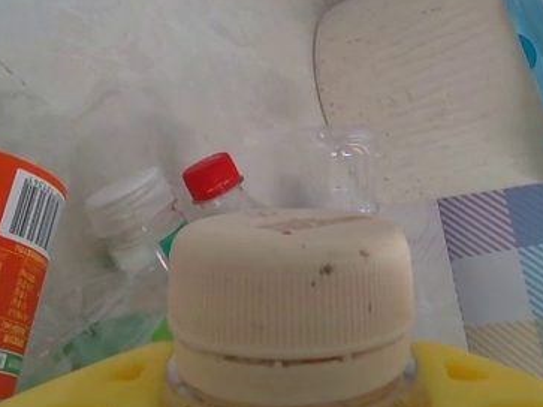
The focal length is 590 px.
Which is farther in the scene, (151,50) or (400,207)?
(400,207)

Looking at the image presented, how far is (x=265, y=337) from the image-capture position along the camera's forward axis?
0.068 metres

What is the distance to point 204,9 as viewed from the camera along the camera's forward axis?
1.369ft

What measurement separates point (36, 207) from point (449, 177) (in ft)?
1.299

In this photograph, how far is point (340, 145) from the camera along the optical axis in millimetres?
535

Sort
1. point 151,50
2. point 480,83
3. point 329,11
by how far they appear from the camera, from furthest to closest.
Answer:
point 329,11 > point 480,83 > point 151,50

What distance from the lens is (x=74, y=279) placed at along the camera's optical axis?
285mm

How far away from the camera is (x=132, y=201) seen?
0.882ft

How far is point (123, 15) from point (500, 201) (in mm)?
570

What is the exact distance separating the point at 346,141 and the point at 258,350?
0.472 m

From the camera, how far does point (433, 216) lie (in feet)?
2.370

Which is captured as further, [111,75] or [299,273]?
[111,75]

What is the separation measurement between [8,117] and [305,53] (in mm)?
321

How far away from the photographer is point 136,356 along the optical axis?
0.284ft

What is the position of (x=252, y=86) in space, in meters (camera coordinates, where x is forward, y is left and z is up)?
(0.448, 0.015, 0.091)

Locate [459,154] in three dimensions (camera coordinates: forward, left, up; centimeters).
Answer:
(49.1, -16.0, 4.1)

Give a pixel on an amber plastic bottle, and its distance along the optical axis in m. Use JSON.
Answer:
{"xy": [290, 310], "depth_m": 0.068}

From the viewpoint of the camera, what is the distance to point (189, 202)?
0.342 metres
